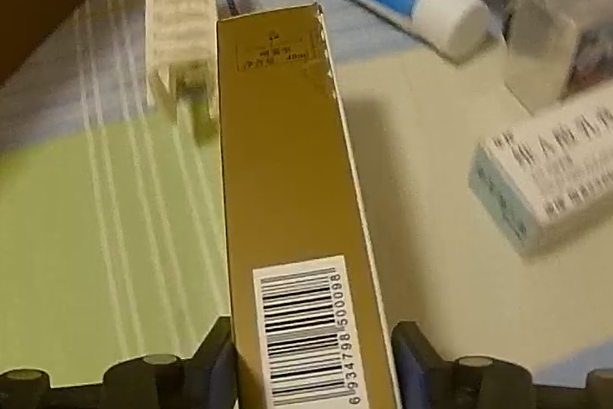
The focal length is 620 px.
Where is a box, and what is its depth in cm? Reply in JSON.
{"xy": [318, 396], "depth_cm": 12.1}
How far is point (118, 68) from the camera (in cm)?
26.6
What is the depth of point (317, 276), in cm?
13.7
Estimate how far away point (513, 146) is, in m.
0.205
